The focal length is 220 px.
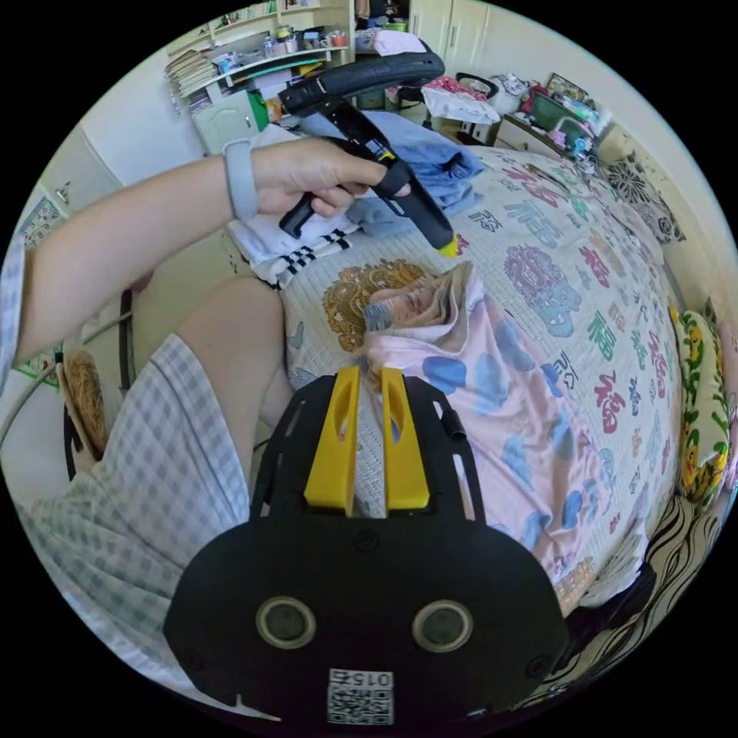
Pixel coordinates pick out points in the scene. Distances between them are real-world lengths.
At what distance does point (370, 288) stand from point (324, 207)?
0.337ft

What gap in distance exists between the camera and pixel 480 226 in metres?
0.27

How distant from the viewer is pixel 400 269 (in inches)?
9.64

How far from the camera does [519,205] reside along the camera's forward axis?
0.29 m

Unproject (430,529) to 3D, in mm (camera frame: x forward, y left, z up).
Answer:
(46, -16, -40)

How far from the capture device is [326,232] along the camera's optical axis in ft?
0.79

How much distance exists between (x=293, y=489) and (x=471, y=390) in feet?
0.66

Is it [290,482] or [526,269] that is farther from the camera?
[526,269]

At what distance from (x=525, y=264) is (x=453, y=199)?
6.14 inches

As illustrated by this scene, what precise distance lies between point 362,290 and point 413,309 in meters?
0.06

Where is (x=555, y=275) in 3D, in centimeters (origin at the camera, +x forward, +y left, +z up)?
(24.9, -29.7, 15.8)

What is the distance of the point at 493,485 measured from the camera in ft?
0.60

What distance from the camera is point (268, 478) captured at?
64 millimetres

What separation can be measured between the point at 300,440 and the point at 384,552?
0.05m

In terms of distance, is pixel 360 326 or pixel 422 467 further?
pixel 360 326

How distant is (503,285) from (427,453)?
27.5 cm

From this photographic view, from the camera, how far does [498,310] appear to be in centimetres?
23.0

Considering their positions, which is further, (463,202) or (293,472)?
(463,202)

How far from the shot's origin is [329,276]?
241mm

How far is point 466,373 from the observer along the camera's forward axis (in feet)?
0.70

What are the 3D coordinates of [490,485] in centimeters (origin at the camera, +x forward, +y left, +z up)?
(18.3, -12.2, -11.3)
